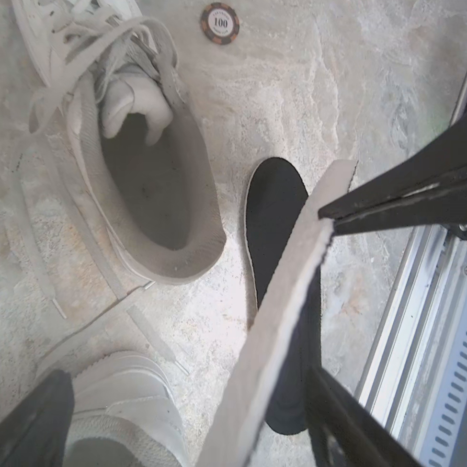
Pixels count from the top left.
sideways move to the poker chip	2.8 cm to the right
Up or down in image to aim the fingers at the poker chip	up
